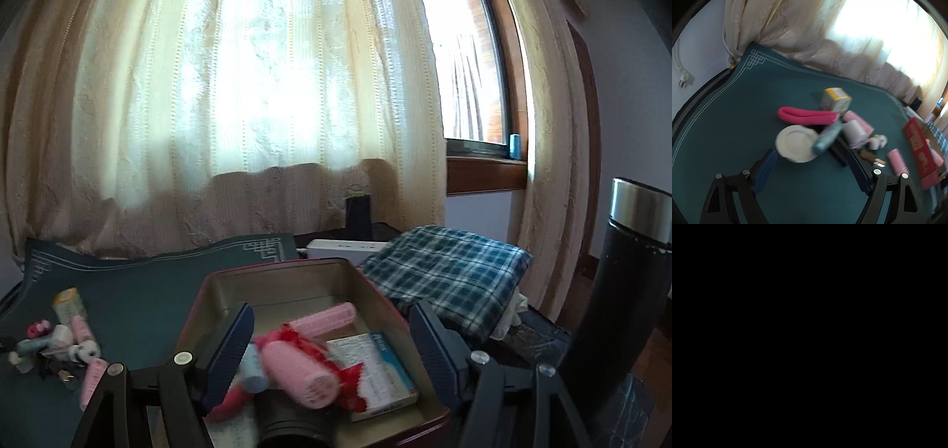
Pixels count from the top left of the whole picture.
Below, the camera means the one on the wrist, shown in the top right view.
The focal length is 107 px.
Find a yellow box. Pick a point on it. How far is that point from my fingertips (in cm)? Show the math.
Where the fingertips would meet: at (811, 148), depth ≈ 13.1 cm
Yellow box: at (836, 100), depth ≈ 20.3 cm
Forward = object depth - fingertip depth = 20.3 - 13.1 = 7.2 cm
Right of the fingertips ≈ 4.8 cm
Down from the fingertips ≈ -7.6 cm
Distance = sqrt(forward^2 + right^2 + down^2) = sqrt(7.2^2 + 4.8^2 + (-7.6)^2) = 11.5 cm
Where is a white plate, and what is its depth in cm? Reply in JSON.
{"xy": [795, 143], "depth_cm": 15.5}
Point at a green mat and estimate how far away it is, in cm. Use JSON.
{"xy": [741, 110], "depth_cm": 20.7}
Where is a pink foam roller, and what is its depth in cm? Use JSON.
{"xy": [806, 117], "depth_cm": 19.0}
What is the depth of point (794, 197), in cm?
11.7
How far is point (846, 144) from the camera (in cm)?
17.8
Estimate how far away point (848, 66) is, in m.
0.39
